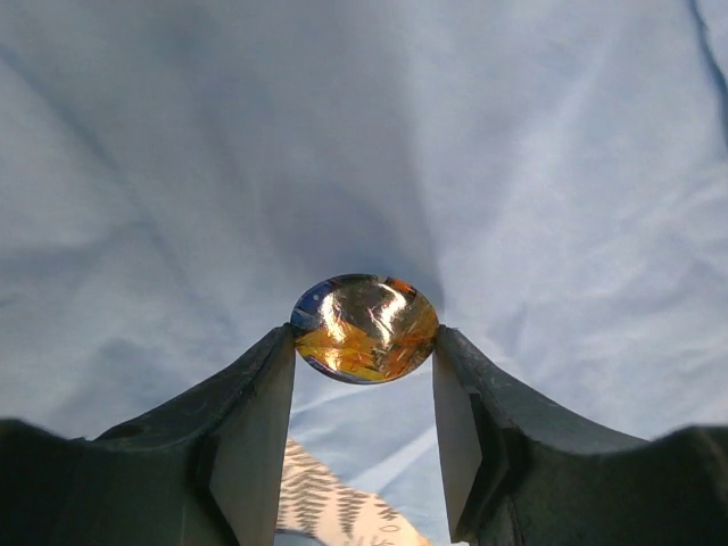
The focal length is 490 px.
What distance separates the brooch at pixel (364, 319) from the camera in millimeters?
138 millimeters
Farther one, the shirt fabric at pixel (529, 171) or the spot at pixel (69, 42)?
The shirt fabric at pixel (529, 171)
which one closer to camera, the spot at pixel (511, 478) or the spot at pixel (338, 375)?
The spot at pixel (511, 478)
